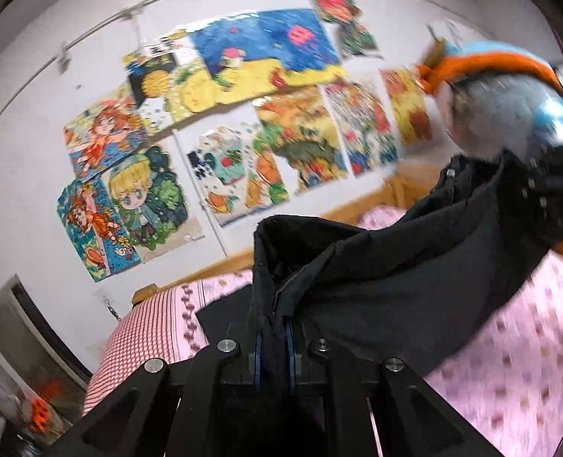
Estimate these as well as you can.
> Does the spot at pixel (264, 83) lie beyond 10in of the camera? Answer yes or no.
yes
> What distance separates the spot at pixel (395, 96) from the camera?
33.9in
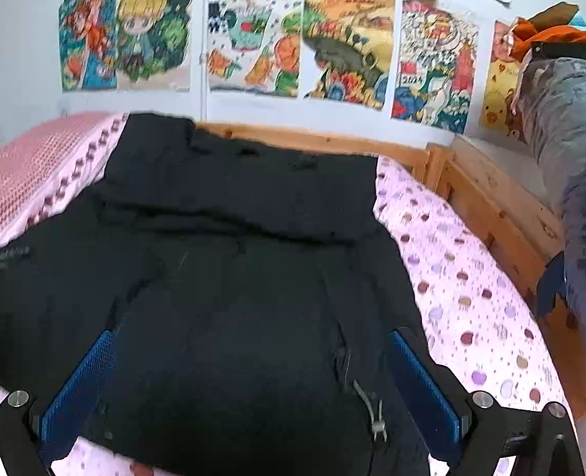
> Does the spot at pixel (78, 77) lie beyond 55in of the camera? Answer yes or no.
no
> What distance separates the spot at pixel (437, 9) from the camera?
26.8in
